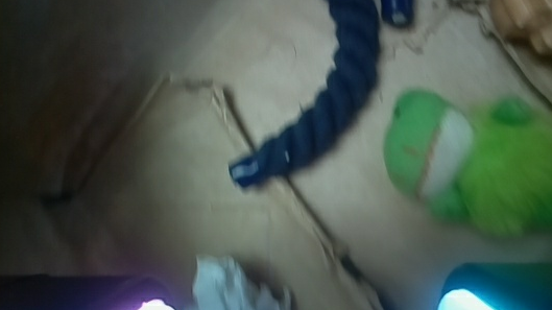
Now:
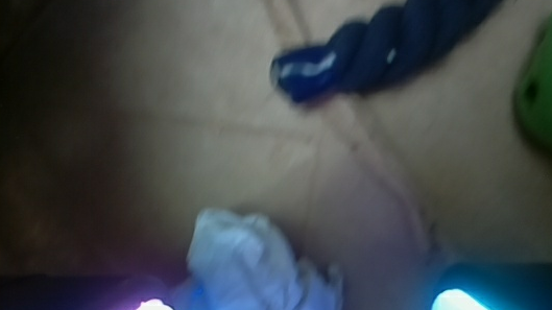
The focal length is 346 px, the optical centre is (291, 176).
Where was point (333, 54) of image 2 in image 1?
[255, 161]
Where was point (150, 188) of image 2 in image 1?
[176, 249]
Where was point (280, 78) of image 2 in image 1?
[232, 177]
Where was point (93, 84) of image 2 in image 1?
[139, 189]
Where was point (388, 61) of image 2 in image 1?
[288, 159]
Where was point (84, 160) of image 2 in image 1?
[137, 236]
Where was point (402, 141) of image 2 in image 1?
[317, 202]
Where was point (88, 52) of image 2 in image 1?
[134, 171]
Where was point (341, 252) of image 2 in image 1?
[290, 279]
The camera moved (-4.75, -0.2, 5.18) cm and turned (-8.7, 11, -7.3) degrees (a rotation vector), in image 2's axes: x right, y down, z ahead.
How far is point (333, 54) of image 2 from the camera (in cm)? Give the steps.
Match in image 1: (255, 161)
Lens distortion: small
Corrected for the turn = (255, 161) rotated by (8.7, -11, 7.3) degrees = (190, 97)
Disparity in x = 190 - 333 = -143 px
Pixels from centre = 190 - 291 = -101 px
Depth = (focal length × move right - pixels from centre × move ahead) / disparity = (346 × (-4.75) - (-101) × 5.18) / (-143) = (-1643.5 - (-523.18)) / (-143) = -1120.32 / (-143) = 7.8 cm
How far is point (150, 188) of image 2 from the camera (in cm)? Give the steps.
Match in image 1: (176, 249)
Lens distortion: small
Corrected for the turn = (176, 249) rotated by (8.7, -11, 7.3) degrees = (93, 179)
Disparity in x = 93 - 150 = -57 px
Pixels from centre = 93 - 291 = -198 px
Depth = (focal length × move right - pixels from centre × move ahead) / disparity = (346 × (-4.75) - (-198) × 5.18) / (-57) = (-1643.5 - (-1025.64)) / (-57) = -617.86 / (-57) = 10.8 cm
